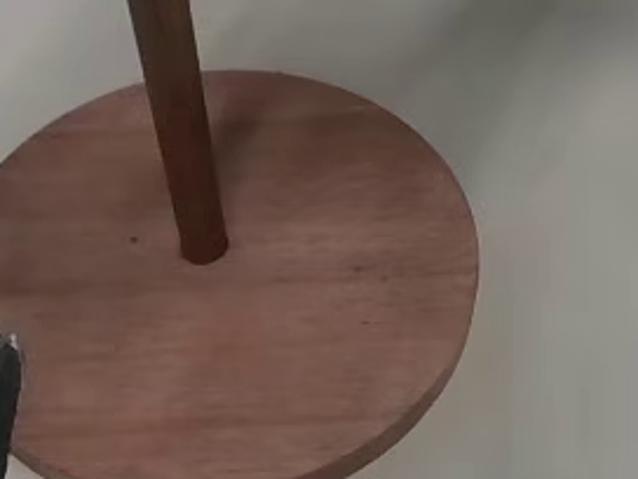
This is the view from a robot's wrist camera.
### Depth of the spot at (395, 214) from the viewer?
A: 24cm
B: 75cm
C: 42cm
A: 24cm

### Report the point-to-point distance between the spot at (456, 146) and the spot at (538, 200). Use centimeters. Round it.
3cm

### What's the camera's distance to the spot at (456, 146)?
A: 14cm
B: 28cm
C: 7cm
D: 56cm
B: 28cm

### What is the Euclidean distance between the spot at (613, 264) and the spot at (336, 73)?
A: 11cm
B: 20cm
A: 11cm

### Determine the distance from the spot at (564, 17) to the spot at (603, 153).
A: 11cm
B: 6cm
B: 6cm

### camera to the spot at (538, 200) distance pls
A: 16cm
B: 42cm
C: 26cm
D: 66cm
C: 26cm

